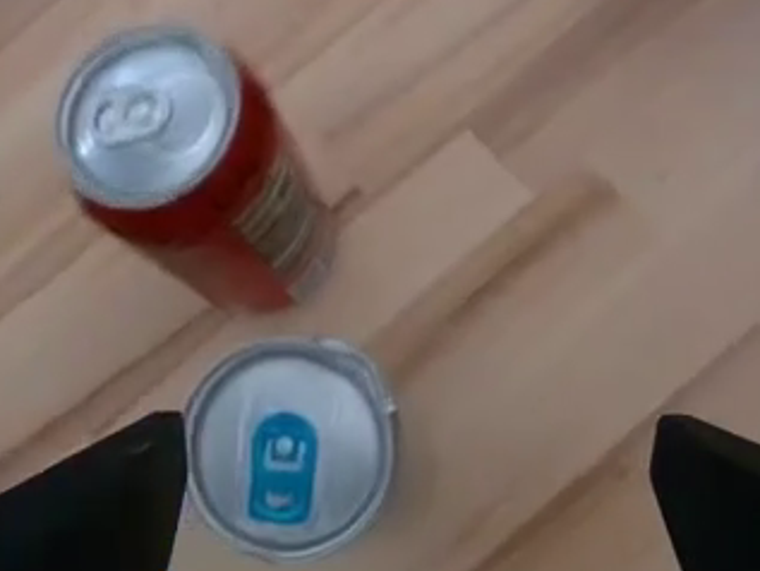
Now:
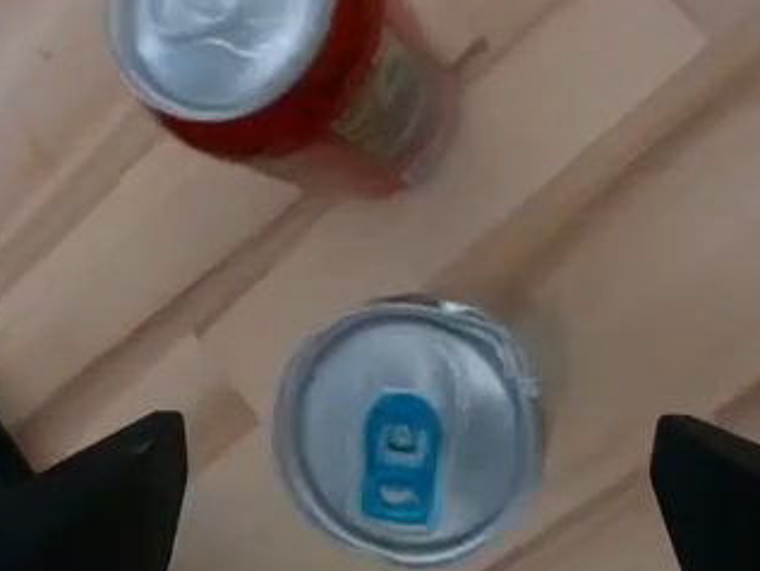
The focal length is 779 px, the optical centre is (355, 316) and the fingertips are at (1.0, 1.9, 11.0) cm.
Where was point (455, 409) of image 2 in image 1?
[330, 426]
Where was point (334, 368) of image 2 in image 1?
[228, 396]
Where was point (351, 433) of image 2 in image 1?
[241, 446]
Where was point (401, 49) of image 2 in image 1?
[292, 172]
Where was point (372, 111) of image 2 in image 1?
[267, 217]
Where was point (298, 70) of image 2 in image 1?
[208, 169]
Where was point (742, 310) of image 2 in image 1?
[569, 410]
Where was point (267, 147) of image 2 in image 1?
[177, 237]
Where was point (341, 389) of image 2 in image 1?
[234, 412]
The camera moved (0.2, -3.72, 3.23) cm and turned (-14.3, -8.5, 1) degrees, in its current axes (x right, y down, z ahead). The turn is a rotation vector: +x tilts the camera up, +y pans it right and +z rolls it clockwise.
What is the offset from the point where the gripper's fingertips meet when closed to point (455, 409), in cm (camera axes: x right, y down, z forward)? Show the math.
Same point in image 1: (330, 426)
Lens distortion: small
Without the rotation = (330, 426) rotated by (14.3, 8.5, -1) degrees = (447, 230)
Disparity in y = 230 - 409 = -179 px
Pixels from centre = 230 - 316 = -86 px
Depth = (focal length × move down - pixels from centre × move ahead) / disparity = (779 × (-3.72) - (-86) × 3.23) / (-179) = (-2897.88 - (-277.78)) / (-179) = -2620.1 / (-179) = 14.6 cm
Right of the camera = (x - centre x) × depth / focal length = (455 - 355) × 14.6 / 779 = 1.9 cm
Down from the camera = (y - centre y) × depth / focal length = (409 - 316) × 14.6 / 779 = 1.7 cm
From the fingertips = (right, down, depth) - fingertips = (1.9, 1.7, 14.6) - (1.0, 1.9, 11.0) = (0.9, -0.2, 3.6) cm
Between the fingers? no
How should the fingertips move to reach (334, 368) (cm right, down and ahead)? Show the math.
Same point in image 1: (228, 396)
Lens distortion: small
Without the rotation = (228, 396) rotated by (14.3, 8.5, -1) degrees = (345, 202)
Disparity in y = 202 - 368 = -166 px
Pixels from centre = 202 - 316 = -114 px
Depth = (focal length × move down - pixels from centre × move ahead) / disparity = (779 × (-3.72) - (-114) × 3.23) / (-166) = (-2897.88 - (-368.22)) / (-166) = -2529.66 / (-166) = 15.2 cm
Right of the camera = (x - centre x) × depth / focal length = (334 - 355) × 15.2 / 779 = -0.4 cm
Down from the camera = (y - centre y) × depth / focal length = (368 - 316) × 15.2 / 779 = 1.0 cm
From the fingertips = (right, down, depth) - fingertips = (-0.4, 1.0, 15.2) - (1.0, 1.9, 11.0) = (-1.4, -0.9, 4.2) cm
Between the fingers? no
